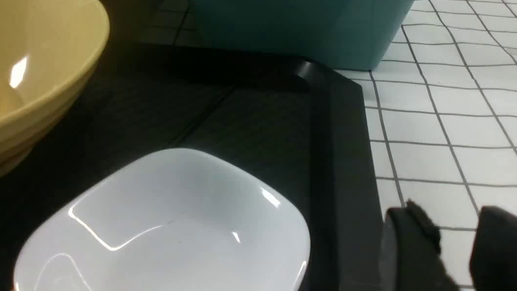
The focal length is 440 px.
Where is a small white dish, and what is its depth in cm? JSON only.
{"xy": [181, 226], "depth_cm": 25.9}
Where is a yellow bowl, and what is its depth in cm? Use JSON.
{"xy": [33, 18], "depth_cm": 32.9}
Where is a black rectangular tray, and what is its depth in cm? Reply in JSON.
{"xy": [266, 110], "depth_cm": 36.2}
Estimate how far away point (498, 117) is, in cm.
38.1
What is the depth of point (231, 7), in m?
0.374
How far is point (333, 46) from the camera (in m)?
0.400
